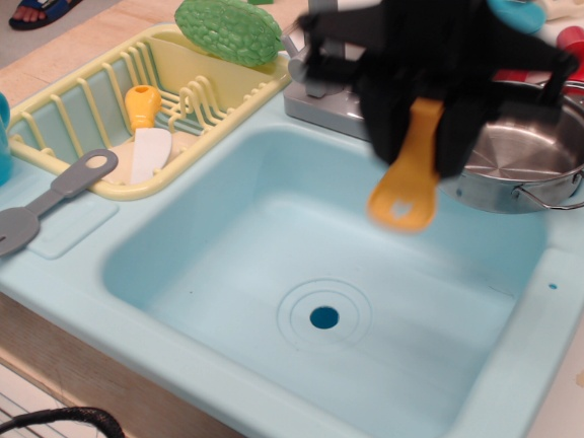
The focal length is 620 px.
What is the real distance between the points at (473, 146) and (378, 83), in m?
0.05
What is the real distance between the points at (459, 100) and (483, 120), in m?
0.01
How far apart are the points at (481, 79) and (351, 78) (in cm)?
5.3
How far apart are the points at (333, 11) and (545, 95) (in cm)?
8.6
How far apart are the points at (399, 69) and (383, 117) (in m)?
0.02
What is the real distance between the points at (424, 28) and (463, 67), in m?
0.02
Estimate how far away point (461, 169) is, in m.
0.26
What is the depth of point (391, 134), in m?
0.26
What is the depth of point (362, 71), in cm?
24.0
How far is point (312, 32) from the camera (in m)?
0.23
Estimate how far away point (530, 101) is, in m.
0.23
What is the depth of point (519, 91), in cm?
23.1
